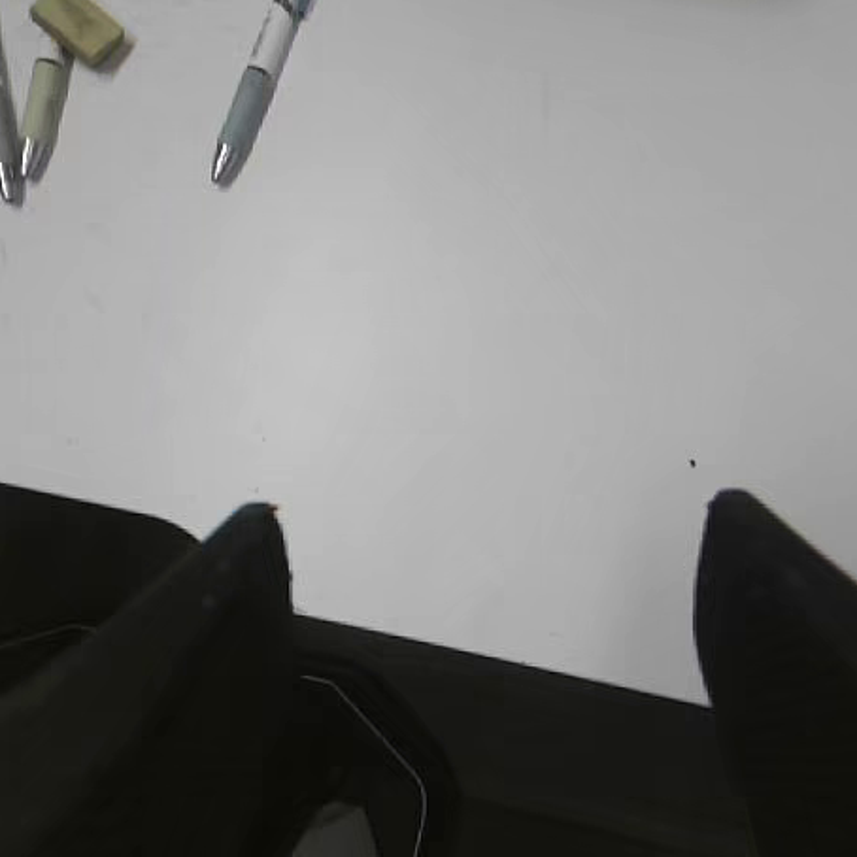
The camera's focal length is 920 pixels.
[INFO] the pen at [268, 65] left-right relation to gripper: Left
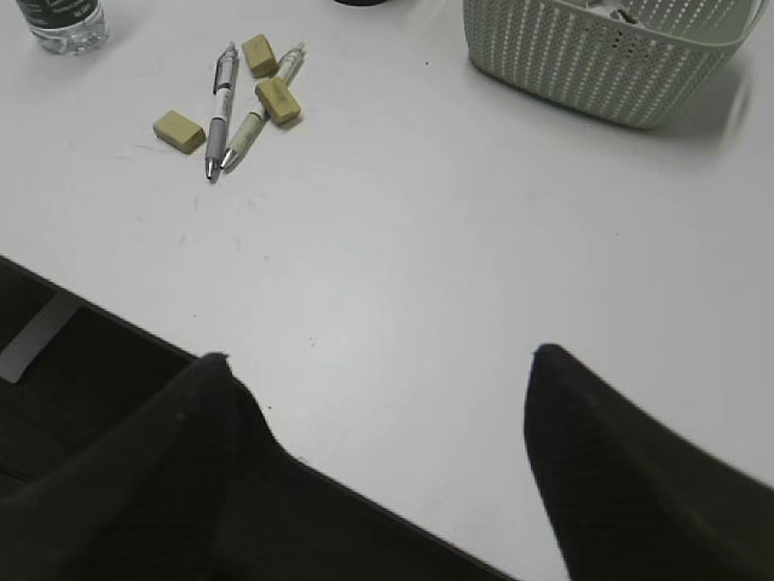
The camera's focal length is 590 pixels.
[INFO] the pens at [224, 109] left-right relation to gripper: Left
